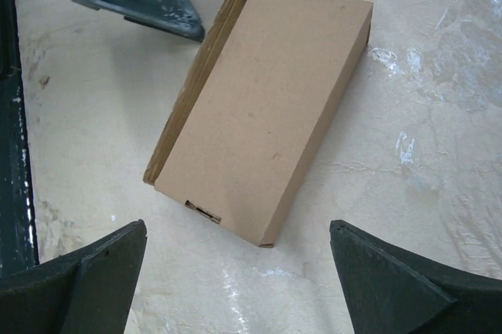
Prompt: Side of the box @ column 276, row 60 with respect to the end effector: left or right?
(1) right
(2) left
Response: (1)

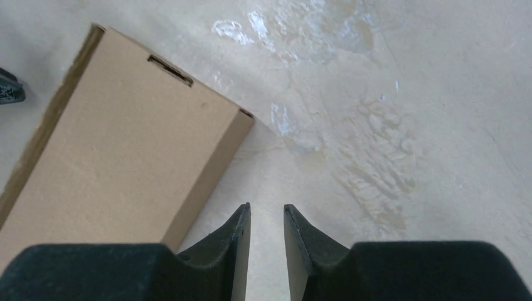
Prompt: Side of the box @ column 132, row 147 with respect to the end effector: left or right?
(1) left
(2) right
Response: (1)

